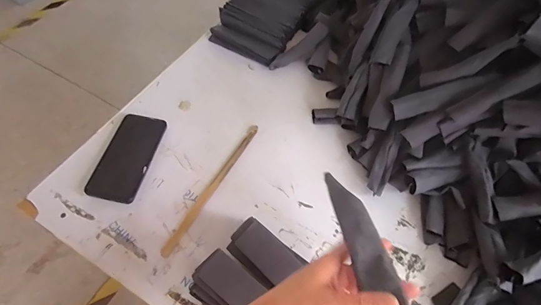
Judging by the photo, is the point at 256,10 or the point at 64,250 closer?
the point at 256,10

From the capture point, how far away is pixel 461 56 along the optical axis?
54.3 centimetres

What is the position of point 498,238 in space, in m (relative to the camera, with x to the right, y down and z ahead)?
(0.313, 0.118, 0.486)

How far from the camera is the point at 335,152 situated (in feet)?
2.06

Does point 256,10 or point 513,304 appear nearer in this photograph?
point 513,304

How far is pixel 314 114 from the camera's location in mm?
670

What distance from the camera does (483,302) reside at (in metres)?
0.48

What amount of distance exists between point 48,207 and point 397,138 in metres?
0.56

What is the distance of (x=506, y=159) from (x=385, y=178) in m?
0.18

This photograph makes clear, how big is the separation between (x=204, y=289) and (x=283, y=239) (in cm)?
14.3

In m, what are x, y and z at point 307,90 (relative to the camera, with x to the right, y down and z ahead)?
(0.073, -0.123, 0.707)

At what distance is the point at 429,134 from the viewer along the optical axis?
55.2 centimetres

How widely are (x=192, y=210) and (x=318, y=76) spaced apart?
36.4 centimetres

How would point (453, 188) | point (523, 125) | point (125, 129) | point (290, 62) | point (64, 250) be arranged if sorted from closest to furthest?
1. point (523, 125)
2. point (453, 188)
3. point (125, 129)
4. point (290, 62)
5. point (64, 250)

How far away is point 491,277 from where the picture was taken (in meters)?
0.47

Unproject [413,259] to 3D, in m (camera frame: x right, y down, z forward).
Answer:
(0.218, 0.163, 0.538)

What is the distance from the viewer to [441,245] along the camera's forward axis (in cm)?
54.9

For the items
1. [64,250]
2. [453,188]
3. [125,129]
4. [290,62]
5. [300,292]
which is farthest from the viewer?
[64,250]

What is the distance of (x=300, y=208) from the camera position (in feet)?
1.88

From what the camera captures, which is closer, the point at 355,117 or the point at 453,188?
the point at 453,188

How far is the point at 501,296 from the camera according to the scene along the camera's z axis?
0.50 metres

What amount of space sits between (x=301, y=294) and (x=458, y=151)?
38.3cm

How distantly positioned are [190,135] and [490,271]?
1.648 ft
